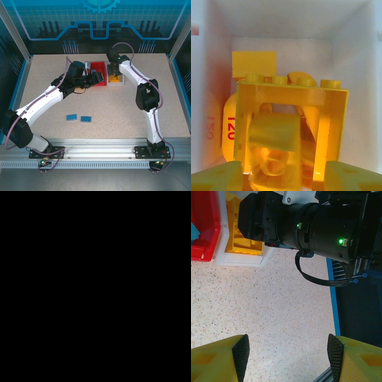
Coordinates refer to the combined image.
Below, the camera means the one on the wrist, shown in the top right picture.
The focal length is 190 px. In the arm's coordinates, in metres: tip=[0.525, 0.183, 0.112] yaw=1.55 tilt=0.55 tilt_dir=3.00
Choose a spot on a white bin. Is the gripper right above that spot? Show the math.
White bin: pixel (359, 52)
Spot straight below the gripper: (279, 155)
Gap right in the picture: about 0.057 m
Gap up in the picture: about 0.070 m
Picture right, in the arm's axes = (cos(yaw), sin(yaw)) = (cos(1.55), sin(1.55)) = (0.021, 1.000)
Picture up, in the arm's axes = (-sin(yaw), cos(yaw)) = (-1.000, 0.021)
Move = gap right * picture right + gap up * picture up = 0.057 * (0.021, 1.000) + 0.070 * (-1.000, 0.021) = (-0.069, 0.058) m
Goal = tip + move = (0.525, 0.183) + (-0.069, 0.058) = (0.456, 0.241) m
Length of the move = sqrt((-0.069)^2 + 0.058^2) = 0.090 m
Lined up (within 0.02 m)? 0.090 >= 0.02, so no
